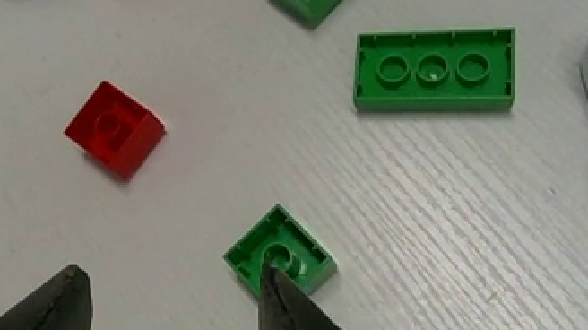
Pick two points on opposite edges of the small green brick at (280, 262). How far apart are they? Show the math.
Physical size ≈ 3.4 cm
Opposite edges: (250, 232), (310, 292)
Size in the image = √((310 − 250)² + (292 − 232)²) = 85 px
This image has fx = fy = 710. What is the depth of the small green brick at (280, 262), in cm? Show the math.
Distance from the camera = focal length × physical size ÷ size in the image = 710 × 3.4 ÷ 85 = 28.4 cm
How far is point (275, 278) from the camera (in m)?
0.139
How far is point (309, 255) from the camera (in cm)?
28.6
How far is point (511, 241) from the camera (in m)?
0.275
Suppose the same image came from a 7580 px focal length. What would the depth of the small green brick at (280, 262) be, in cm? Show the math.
Distance from the camera = focal length × physical size ÷ size in the image = 7580 × 3.4 ÷ 85 = 303.2 cm
